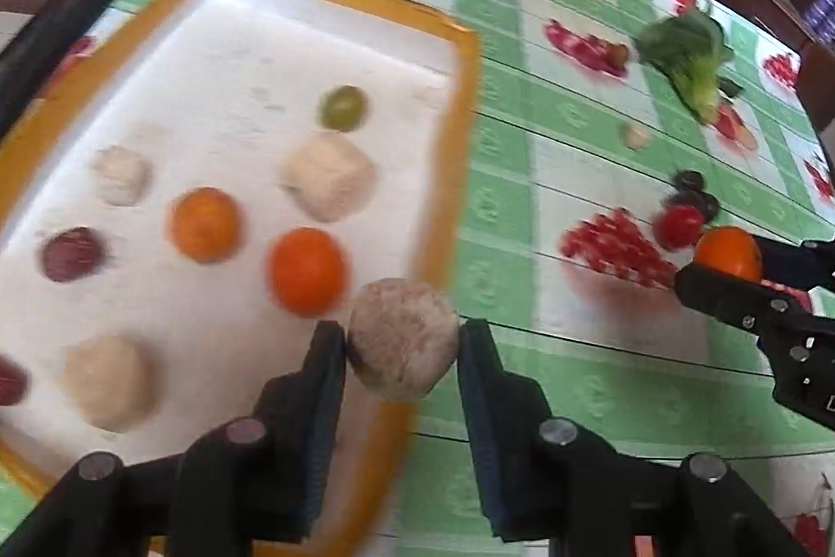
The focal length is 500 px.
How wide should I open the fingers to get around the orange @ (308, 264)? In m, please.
0.032 m.
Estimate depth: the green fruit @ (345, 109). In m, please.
0.259 m.
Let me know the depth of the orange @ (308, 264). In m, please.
0.193 m.
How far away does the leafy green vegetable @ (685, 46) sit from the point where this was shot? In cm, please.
39.6 cm.
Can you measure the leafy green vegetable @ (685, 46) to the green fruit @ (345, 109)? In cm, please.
33.9 cm.
